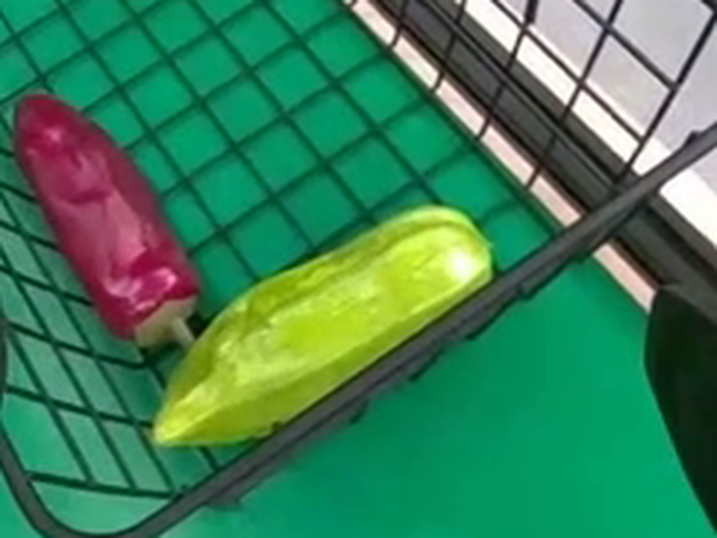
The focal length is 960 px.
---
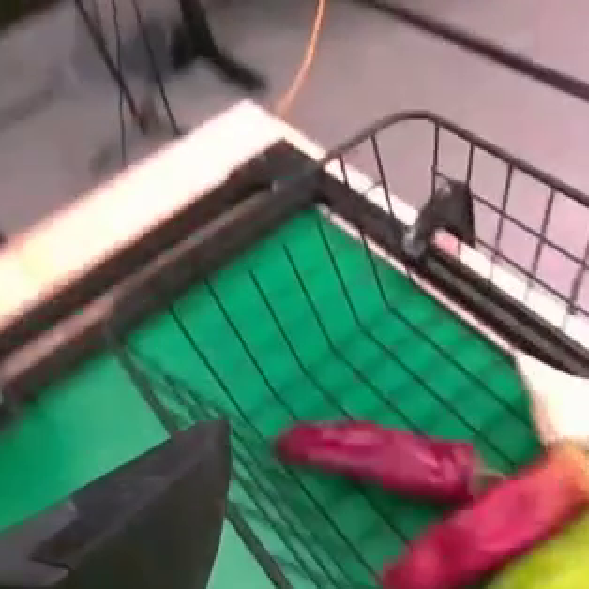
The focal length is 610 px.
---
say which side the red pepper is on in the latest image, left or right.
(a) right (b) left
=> a
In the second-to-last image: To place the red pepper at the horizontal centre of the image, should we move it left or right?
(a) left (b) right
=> b
